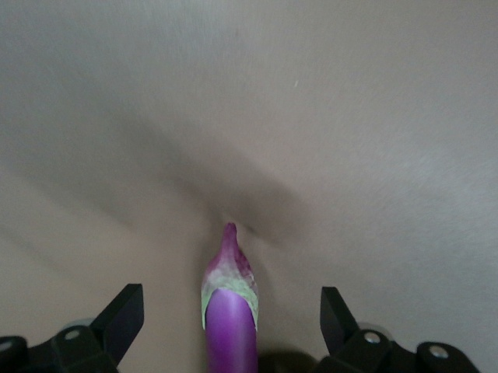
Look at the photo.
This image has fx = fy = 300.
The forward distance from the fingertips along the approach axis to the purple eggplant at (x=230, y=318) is 18 mm.
